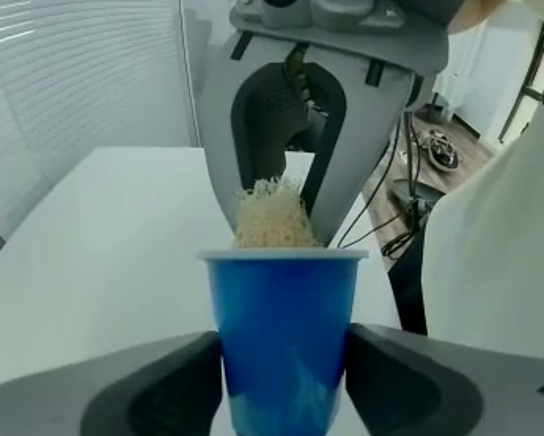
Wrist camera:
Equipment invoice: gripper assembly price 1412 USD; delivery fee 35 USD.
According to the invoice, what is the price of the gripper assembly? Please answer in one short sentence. The gripper assembly is priced at 1412 USD.
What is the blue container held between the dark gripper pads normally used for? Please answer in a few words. Holding drinks
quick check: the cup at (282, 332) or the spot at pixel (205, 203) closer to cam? the cup at (282, 332)
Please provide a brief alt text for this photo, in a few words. Gripper holding a blue cup
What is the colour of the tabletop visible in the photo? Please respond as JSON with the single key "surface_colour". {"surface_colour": "white"}
